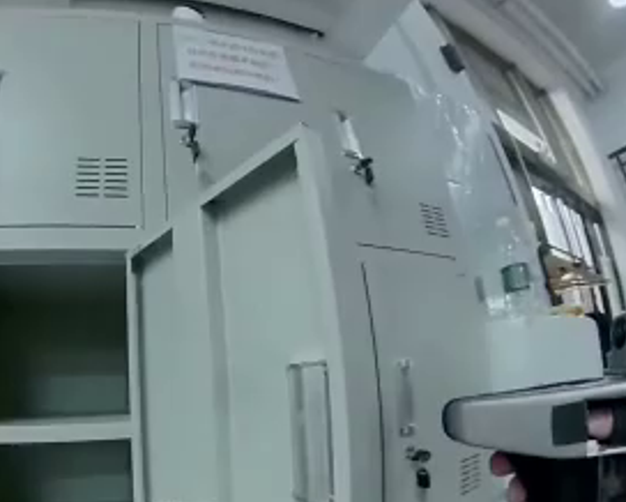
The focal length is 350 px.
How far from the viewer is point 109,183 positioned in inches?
15.24

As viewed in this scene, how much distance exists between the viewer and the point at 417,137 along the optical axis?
0.804 metres

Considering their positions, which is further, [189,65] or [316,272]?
[189,65]

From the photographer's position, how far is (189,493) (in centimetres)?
23.8

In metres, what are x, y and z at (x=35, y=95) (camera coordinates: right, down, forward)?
(-0.354, -0.246, 0.380)

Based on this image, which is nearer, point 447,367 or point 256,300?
point 256,300

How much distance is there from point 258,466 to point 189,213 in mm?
221

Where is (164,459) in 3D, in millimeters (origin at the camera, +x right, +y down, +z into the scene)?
(-134, 205, 279)

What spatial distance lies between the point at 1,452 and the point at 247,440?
2.090 feet

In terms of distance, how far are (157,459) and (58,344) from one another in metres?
0.436

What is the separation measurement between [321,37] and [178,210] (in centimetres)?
160.8

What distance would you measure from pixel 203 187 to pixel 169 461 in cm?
34.4

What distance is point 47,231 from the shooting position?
32.1cm

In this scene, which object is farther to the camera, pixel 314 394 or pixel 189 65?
pixel 189 65

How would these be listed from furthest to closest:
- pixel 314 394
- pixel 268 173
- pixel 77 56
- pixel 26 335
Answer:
1. pixel 26 335
2. pixel 77 56
3. pixel 268 173
4. pixel 314 394

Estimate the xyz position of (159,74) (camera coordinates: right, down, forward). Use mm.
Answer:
(-213, -288, 504)

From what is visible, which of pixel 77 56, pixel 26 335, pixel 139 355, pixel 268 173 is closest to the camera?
pixel 268 173

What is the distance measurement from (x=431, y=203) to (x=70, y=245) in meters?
0.637

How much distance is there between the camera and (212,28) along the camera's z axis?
0.615 metres

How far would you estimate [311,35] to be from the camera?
1.664 m

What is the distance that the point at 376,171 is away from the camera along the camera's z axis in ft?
2.188

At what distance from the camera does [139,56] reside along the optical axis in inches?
19.68

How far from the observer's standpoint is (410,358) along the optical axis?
1.783 ft
